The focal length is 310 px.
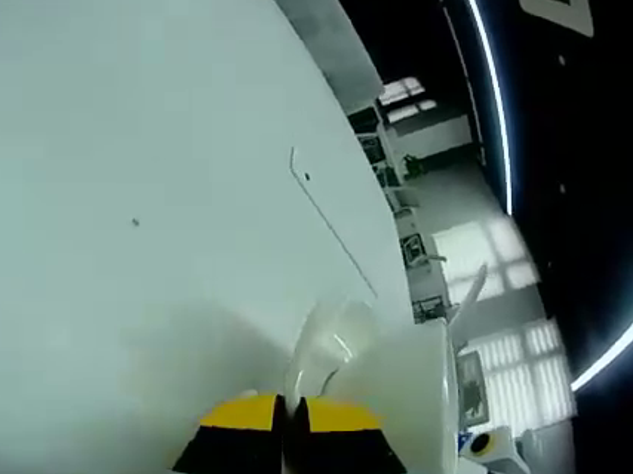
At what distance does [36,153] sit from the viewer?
8.5cm

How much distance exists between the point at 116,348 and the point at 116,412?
26 mm

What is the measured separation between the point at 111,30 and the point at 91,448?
0.225 meters

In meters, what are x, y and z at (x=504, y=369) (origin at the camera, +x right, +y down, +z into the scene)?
(2.722, 1.802, 3.570)

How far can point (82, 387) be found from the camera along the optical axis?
0.259 ft

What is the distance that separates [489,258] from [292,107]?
5.223 m

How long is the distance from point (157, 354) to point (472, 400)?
1983 millimetres

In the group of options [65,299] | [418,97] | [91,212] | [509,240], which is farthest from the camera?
[418,97]

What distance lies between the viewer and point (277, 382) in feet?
0.631

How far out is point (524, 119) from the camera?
308.5cm

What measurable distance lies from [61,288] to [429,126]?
20.861 feet

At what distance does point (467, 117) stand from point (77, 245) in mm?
6545

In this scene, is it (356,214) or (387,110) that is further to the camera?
(387,110)

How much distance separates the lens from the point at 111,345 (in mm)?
98

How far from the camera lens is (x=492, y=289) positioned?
4366 mm

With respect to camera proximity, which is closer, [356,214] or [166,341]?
[166,341]

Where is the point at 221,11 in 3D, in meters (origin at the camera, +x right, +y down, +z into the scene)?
(-0.110, -0.289, 0.307)

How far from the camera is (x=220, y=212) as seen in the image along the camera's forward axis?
0.194m

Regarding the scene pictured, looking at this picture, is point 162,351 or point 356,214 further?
point 356,214

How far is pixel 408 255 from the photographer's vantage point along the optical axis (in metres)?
4.496

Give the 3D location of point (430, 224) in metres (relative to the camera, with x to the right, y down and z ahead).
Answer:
(2.167, -0.252, 5.673)

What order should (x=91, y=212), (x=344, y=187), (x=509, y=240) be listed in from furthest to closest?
(x=509, y=240)
(x=344, y=187)
(x=91, y=212)

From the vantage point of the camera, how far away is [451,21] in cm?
363.7
